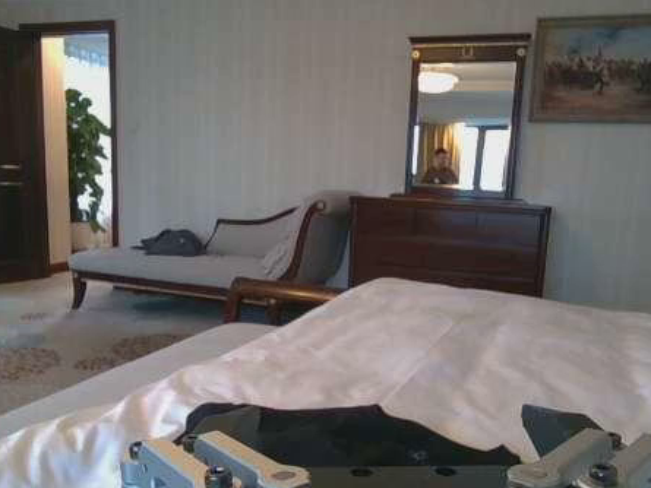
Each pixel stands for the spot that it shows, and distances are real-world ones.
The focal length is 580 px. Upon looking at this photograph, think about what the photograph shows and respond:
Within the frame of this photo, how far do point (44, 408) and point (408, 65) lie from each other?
2.97 m

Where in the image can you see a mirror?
[467,119]

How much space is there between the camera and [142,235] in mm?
4351

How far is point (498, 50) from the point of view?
3.33 meters

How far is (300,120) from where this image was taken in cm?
384.4

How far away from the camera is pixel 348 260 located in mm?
3572

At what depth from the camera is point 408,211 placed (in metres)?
3.21

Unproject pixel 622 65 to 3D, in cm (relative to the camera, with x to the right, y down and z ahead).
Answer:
(163.9, -98.9, 314.6)

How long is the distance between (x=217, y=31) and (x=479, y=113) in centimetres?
184.4

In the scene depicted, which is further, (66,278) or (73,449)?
(66,278)

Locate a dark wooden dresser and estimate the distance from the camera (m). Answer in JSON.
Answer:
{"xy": [448, 240], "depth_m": 3.143}

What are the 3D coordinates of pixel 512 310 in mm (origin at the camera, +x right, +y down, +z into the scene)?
(496, 176, 1493)

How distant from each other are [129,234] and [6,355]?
168.3cm

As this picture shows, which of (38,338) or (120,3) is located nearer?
(38,338)

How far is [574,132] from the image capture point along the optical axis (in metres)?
3.26

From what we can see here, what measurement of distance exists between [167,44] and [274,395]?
378.3cm

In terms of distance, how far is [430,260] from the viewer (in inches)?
125.37

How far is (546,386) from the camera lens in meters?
0.94

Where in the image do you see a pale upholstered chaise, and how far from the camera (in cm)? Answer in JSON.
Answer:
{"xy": [207, 262], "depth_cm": 358.5}

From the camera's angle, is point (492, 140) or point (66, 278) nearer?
point (492, 140)
